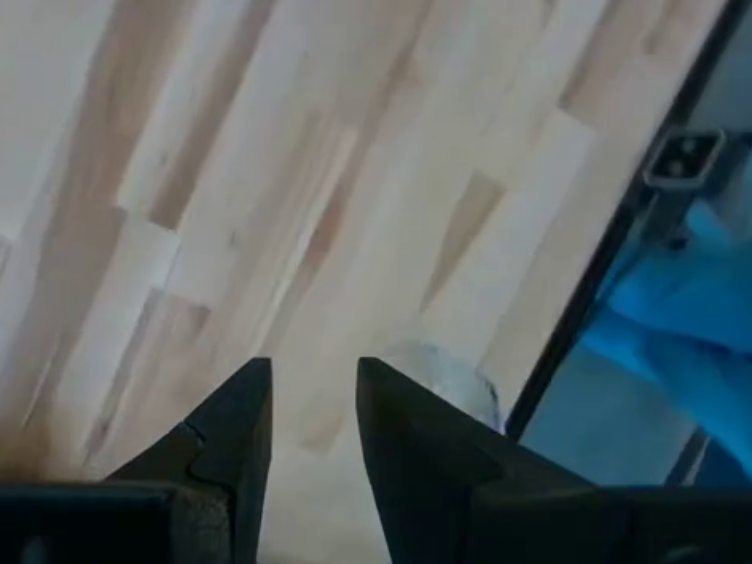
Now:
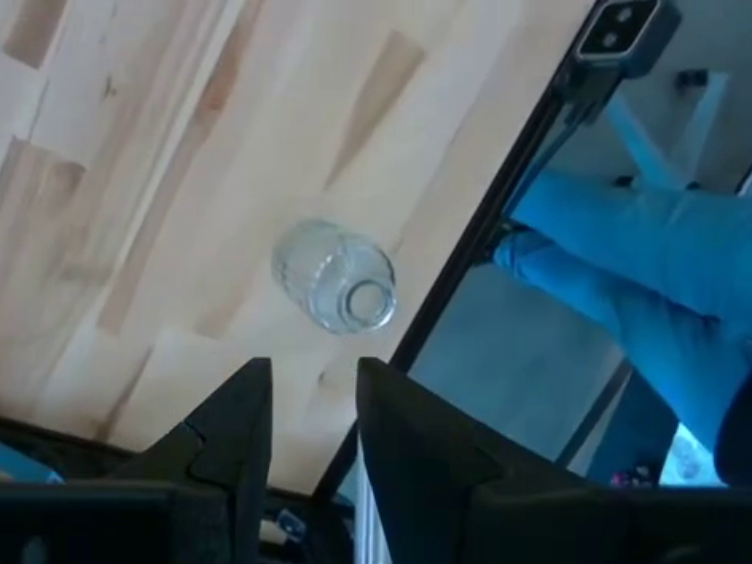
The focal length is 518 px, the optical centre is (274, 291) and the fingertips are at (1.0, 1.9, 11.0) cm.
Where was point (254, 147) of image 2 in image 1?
[356, 279]
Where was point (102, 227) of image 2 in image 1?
[224, 358]
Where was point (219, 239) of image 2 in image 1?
[326, 362]
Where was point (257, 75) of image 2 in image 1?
[359, 220]
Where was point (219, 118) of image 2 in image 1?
[326, 256]
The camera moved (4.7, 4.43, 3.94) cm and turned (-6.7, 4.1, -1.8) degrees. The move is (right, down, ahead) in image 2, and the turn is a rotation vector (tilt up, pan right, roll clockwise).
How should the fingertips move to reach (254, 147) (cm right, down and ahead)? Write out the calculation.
In image 1: (356, 279)
Lens distortion: small
Corrected for the turn = (356, 279) rotated by (6.7, -4.1, 1.8) degrees = (320, 220)
Disparity in y = 220 - 147 = 73 px
Pixels from centre = 220 - 291 = -71 px
Depth = (focal length × move down - pixels from centre × move ahead) / disparity = (518 × 4.43 - (-71) × 3.94) / 73 = (2294.74 - (-279.74)) / 73 = 2574.48 / 73 = 35.3 cm
Right of the camera = (x - centre x) × depth / focal length = (254 - 274) × 35.3 / 518 = -1.4 cm
Down from the camera = (y - centre y) × depth / focal length = (147 - 291) × 35.3 / 518 = -9.8 cm
From the fingertips = (right, down, depth) - fingertips = (-1.4, -9.8, 35.3) - (1.0, 1.9, 11.0) = (-2.4, -11.7, 24.3) cm
Between the fingers? no
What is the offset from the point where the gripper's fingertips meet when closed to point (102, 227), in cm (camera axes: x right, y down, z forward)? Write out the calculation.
In image 1: (224, 358)
Lens distortion: small
Corrected for the turn = (224, 358) rotated by (6.7, -4.1, 1.8) degrees = (186, 295)
Disparity in x = 186 - 102 = 84 px
Pixels from centre = 186 - 274 = -88 px
Depth = (focal length × move right - pixels from centre × move ahead) / disparity = (518 × 4.7 - (-88) × 3.94) / 84 = (2434.6 - (-346.72)) / 84 = 2781.32 / 84 = 33.1 cm
Right of the camera = (x - centre x) × depth / focal length = (102 - 274) × 33.1 / 518 = -11.0 cm
Down from the camera = (y - centre y) × depth / focal length = (227 - 291) × 33.1 / 518 = -4.1 cm
From the fingertips = (right, down, depth) - fingertips = (-11.0, -4.1, 33.1) - (1.0, 1.9, 11.0) = (-12.0, -6.0, 22.1) cm
Between the fingers? no
